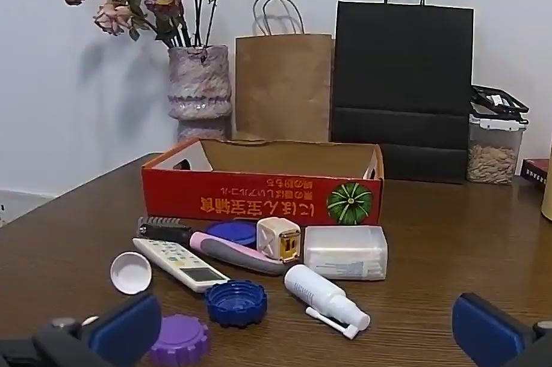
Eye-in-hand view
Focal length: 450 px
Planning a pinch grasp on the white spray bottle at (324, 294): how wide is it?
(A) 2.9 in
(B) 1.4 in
(B) 1.4 in
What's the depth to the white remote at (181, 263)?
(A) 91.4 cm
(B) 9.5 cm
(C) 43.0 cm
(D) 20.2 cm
(C) 43.0 cm
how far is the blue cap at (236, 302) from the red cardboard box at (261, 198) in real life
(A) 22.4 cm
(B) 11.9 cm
(A) 22.4 cm
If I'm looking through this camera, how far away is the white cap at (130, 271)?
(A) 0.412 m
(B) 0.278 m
(A) 0.412 m
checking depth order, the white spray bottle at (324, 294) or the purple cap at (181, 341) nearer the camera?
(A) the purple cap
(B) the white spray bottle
(A) the purple cap
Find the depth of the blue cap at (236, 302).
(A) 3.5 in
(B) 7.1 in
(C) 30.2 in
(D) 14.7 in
(D) 14.7 in
